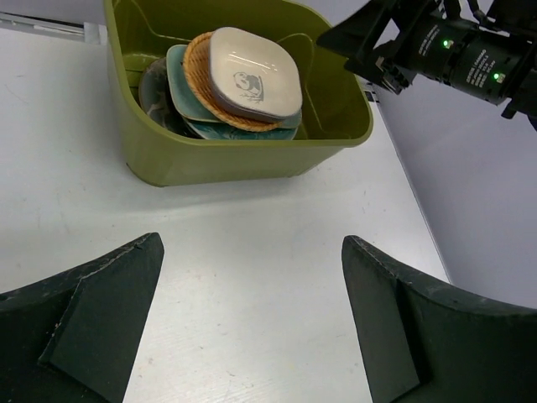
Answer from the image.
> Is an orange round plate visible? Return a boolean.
true
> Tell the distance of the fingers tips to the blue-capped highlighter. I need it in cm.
I don't see a blue-capped highlighter.
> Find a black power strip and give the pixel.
This photo doesn't show any black power strip.
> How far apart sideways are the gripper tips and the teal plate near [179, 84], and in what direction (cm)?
left: 11.0 centimetres
